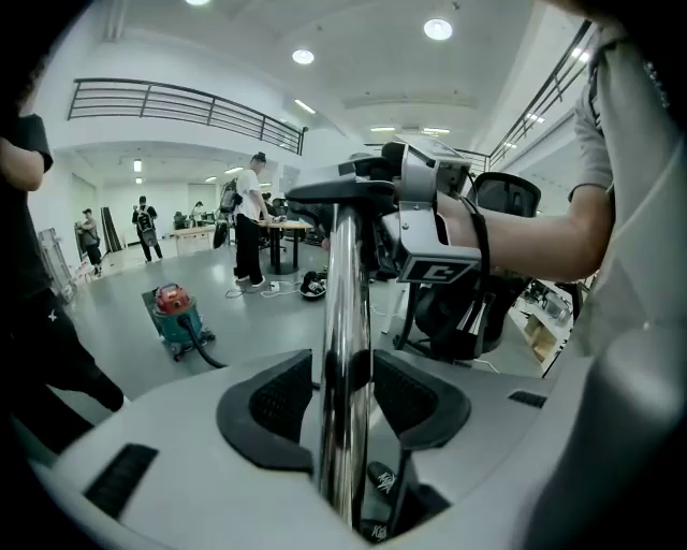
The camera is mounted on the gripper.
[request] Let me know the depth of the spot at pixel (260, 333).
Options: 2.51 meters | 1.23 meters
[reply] 1.23 meters
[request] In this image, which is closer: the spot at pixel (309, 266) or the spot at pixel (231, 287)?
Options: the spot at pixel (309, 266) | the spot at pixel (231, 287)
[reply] the spot at pixel (231, 287)
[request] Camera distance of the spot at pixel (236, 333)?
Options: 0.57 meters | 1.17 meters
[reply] 1.17 meters
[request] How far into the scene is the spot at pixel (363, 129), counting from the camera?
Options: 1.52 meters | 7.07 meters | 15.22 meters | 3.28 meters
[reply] 7.07 meters
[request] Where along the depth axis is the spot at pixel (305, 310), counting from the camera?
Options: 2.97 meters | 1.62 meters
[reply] 1.62 meters
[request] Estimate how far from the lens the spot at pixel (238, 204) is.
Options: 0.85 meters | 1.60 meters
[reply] 1.60 meters
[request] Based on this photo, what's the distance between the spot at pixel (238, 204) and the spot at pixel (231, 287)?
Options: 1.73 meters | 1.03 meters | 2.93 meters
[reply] 1.03 meters
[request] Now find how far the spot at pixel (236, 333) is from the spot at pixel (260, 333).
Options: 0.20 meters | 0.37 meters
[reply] 0.20 meters
